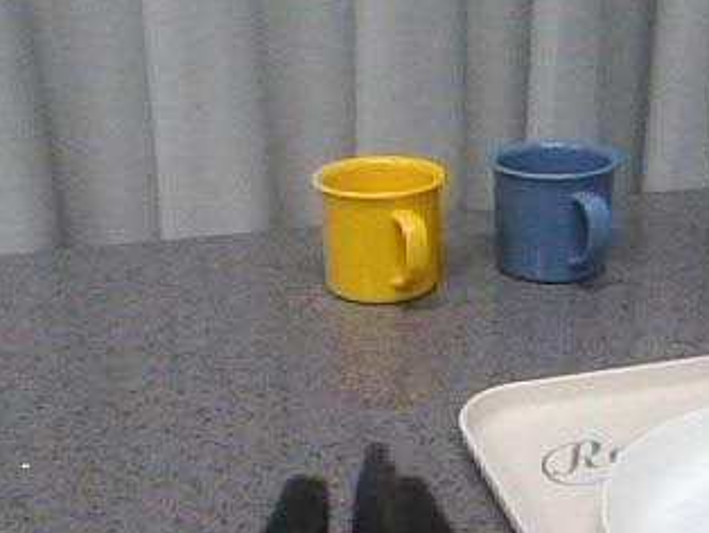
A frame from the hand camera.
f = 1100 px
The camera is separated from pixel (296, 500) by 115 millimeters.
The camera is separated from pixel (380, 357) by 576 millimeters.
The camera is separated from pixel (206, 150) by 751 millimeters.
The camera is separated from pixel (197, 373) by 565 millimeters.
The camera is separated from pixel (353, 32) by 752 millimeters.
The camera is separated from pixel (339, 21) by 749 millimeters.
